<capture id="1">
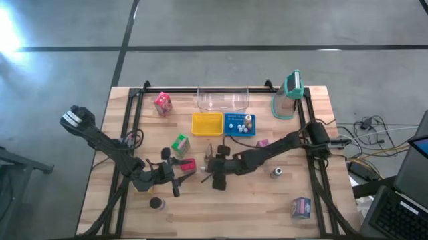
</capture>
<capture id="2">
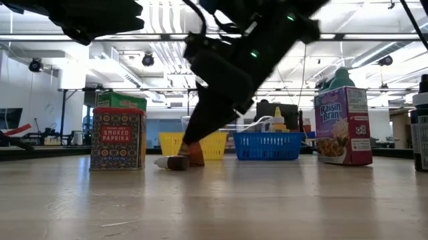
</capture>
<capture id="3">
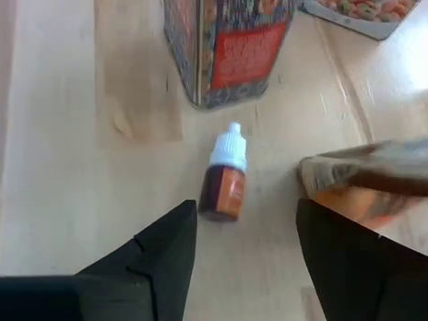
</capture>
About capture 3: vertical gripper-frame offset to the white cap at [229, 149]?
14 mm up
